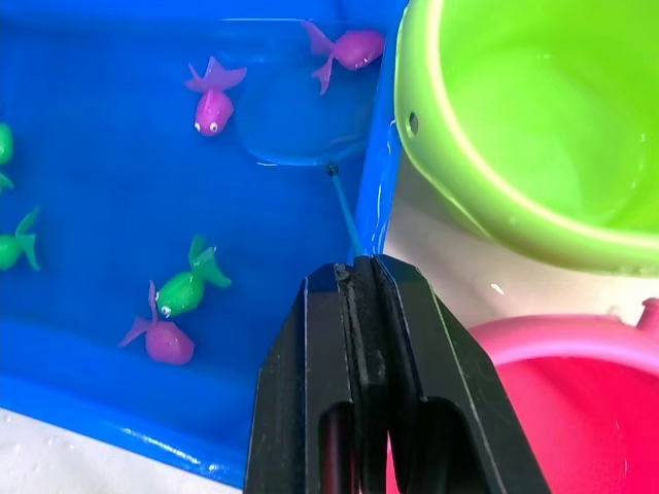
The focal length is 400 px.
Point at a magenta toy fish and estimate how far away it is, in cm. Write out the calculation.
Pixel: (213, 108)
Endpoints: (196, 128), (219, 63)
Apparent size = √((219 − 196)² + (128 − 63)²) = 69 px
Real size ≈ 3.5 cm
Distance from the camera = focal length × real size ÷ apparent size = 400 × 3.5 ÷ 69 = 20.3 cm
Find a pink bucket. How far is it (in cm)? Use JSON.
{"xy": [587, 407], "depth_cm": 15.7}
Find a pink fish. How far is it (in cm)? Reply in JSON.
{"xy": [355, 48], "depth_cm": 17.3}
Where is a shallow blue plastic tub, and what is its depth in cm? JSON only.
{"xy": [113, 160], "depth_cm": 20.5}
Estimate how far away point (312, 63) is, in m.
0.19
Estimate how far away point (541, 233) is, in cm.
9.8
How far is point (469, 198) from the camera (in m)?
0.10
